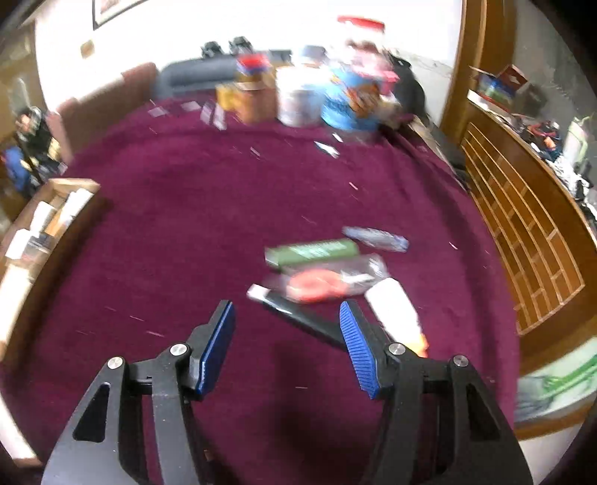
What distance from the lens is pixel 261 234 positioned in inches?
9.09

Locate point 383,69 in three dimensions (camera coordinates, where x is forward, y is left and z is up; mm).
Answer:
(350, -206, 373)

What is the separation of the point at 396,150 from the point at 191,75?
4.923 feet

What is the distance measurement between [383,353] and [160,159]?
1.342 feet

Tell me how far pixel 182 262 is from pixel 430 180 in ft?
1.10

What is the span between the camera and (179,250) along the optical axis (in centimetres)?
21.7

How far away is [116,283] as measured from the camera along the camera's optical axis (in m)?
0.19

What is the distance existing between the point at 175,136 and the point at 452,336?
53.7 centimetres

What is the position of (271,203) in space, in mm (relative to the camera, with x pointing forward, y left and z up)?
(261, 17, 48)

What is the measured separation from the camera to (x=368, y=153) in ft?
1.10

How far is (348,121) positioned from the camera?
0.33 m

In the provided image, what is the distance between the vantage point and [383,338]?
82 mm

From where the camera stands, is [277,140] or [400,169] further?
[277,140]

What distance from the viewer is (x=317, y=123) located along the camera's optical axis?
1.305 ft

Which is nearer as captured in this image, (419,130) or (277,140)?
(277,140)

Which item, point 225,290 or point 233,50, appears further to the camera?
point 233,50

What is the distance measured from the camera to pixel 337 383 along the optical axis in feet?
0.47

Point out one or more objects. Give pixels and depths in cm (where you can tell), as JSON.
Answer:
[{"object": "green stick", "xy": [313, 251], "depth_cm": 20.4}, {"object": "orange cap", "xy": [422, 346], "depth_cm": 14.2}, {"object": "black pen", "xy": [299, 317], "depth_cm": 16.6}, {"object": "wooden lattice cabinet", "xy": [530, 239]}]
